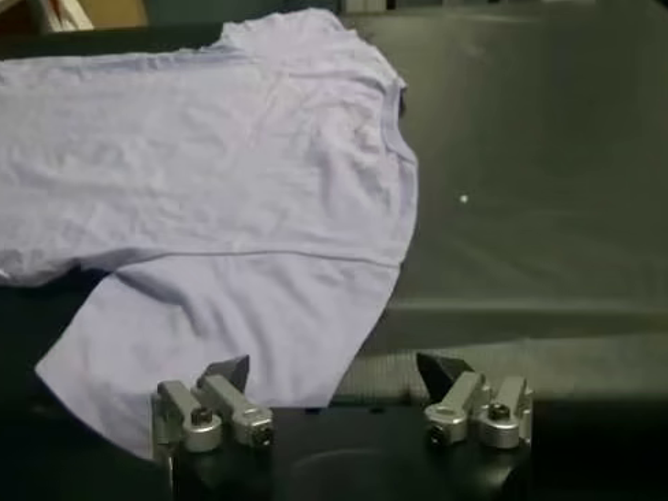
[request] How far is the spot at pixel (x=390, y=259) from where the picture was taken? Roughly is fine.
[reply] About 12 inches.
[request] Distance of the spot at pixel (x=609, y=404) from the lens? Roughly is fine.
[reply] About 10 inches.
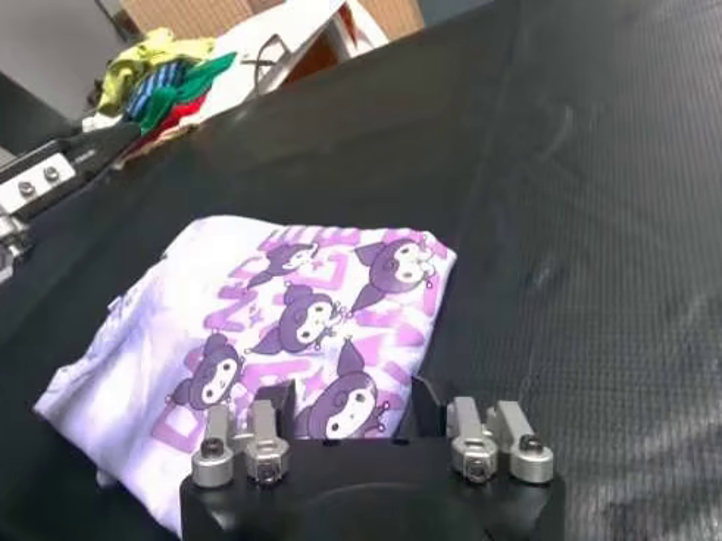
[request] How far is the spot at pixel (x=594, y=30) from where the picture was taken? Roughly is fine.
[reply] About 15 inches.
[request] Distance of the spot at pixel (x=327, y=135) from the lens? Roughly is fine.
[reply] About 20 inches.
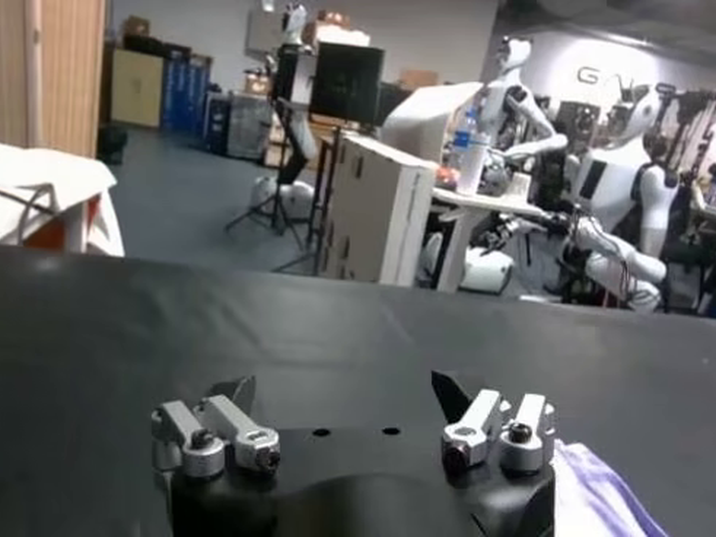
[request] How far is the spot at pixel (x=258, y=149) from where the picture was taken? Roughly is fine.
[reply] About 236 inches.
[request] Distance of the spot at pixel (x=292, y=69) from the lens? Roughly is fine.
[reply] About 114 inches.
